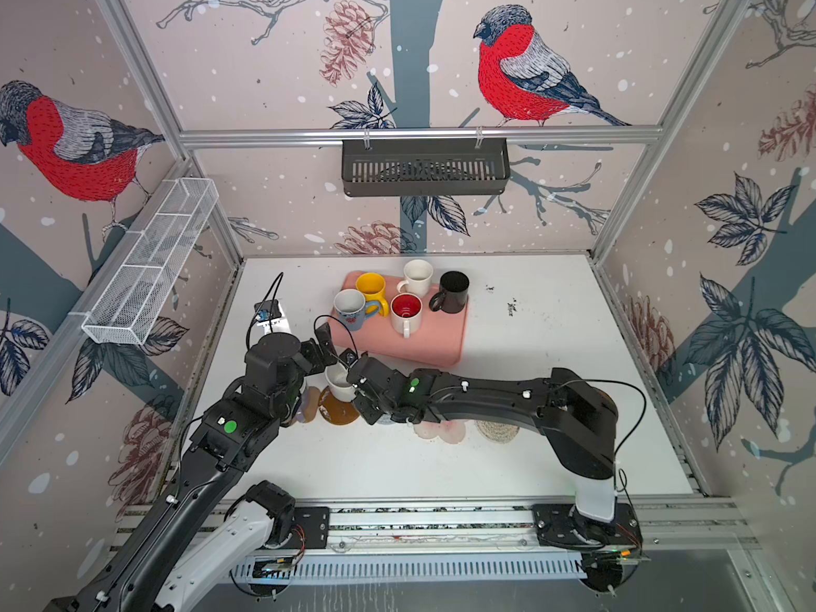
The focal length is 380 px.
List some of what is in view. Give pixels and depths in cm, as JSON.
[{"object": "cream mug at back", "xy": [418, 273], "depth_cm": 109.7}, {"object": "yellow mug", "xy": [373, 285], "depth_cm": 105.9}, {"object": "black hanging wire basket", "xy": [371, 168], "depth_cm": 96.3}, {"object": "white wire mesh shelf", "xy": [126, 310], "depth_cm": 70.9}, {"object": "black mug", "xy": [452, 296], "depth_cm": 104.3}, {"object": "blue patterned mug", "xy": [350, 321], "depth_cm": 98.4}]
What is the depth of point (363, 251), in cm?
126.4
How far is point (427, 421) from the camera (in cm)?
61.8
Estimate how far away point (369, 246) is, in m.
1.257
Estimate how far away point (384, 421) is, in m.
0.879
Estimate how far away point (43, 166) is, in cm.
61.6
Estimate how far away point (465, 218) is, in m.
1.190
